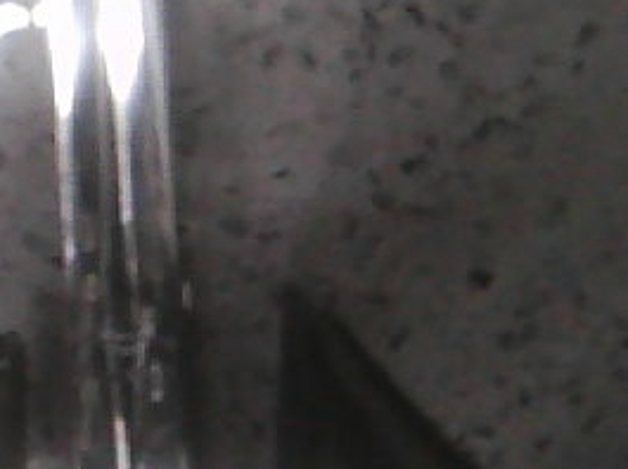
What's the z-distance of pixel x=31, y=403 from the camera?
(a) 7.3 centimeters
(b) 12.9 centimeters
b
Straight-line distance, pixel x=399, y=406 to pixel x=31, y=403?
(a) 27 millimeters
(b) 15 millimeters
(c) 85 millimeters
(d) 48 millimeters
d
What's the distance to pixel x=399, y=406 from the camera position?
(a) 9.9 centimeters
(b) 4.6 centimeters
a
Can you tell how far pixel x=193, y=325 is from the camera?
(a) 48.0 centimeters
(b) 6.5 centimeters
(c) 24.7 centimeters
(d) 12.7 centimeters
d
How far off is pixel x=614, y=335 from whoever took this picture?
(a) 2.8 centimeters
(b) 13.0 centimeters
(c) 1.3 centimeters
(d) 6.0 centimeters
b
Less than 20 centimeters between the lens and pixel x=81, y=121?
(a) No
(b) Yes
b
